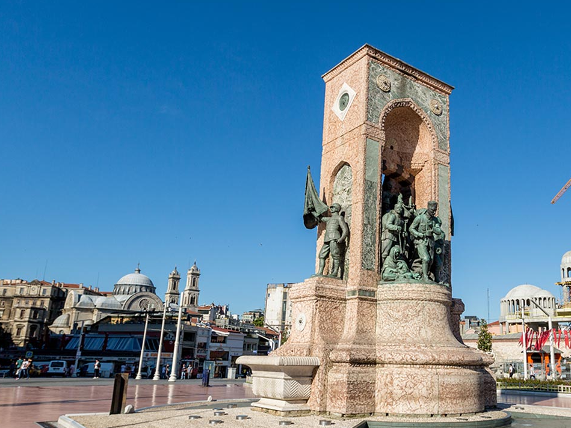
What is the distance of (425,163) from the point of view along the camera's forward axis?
53.1ft

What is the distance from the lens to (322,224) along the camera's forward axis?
50.6 feet

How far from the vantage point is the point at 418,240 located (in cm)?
1399

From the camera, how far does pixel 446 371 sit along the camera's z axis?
1179 cm

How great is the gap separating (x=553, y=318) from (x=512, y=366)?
21231 millimetres

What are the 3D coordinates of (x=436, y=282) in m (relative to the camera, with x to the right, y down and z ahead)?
(4.22, 1.89, 14.07)

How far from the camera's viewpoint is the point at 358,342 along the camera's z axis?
12806 mm

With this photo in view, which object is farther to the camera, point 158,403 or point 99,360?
point 99,360

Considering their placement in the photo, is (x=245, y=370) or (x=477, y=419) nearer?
(x=477, y=419)

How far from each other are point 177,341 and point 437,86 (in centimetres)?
2895

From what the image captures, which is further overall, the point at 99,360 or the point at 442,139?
the point at 99,360

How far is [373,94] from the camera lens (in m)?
15.4

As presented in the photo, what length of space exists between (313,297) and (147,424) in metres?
4.61

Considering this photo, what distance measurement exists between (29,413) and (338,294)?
30.5 ft

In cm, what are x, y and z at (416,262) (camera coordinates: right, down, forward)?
(365, 133, 1410)

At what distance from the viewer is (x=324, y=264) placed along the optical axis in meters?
14.5

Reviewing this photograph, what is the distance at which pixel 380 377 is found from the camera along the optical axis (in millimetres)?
12260

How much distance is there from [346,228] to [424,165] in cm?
364

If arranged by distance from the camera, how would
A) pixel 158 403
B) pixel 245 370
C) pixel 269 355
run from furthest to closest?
pixel 245 370
pixel 158 403
pixel 269 355

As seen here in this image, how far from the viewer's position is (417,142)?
1675cm

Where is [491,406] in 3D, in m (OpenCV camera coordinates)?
(5.59, 5.24, 13.40)

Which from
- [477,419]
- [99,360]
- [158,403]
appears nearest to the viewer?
[477,419]

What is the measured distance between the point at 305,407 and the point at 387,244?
4.81 meters
